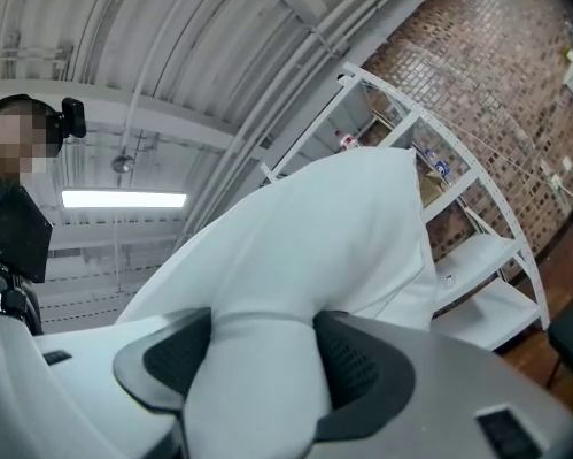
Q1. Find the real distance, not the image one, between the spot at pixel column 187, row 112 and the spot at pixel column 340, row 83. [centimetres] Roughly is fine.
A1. Estimated: 138 centimetres.

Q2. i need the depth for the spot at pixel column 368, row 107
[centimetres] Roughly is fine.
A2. I'd say 119 centimetres.

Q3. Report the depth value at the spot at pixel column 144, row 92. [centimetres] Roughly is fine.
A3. The depth is 98 centimetres.

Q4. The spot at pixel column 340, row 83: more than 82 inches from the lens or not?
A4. Nope.

